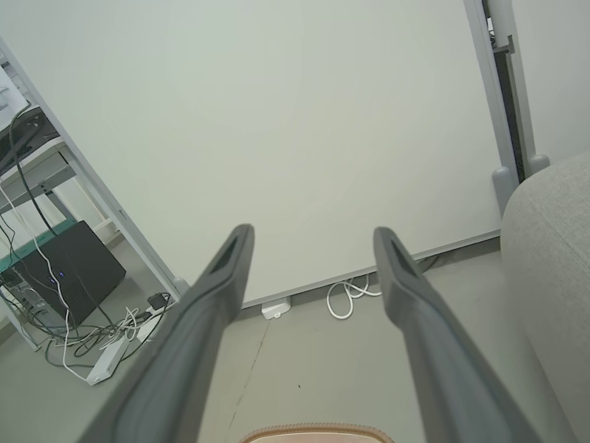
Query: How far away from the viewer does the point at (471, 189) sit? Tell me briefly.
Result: The camera is 28 inches from the point at (471, 189).
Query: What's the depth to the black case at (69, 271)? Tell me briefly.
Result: It's roughly 72 inches from the lens.
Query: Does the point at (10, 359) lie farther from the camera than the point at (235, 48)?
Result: Yes.
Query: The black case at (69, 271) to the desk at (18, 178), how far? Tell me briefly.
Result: They're about 38 inches apart.
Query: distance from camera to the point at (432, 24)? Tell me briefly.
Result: About 22 inches.
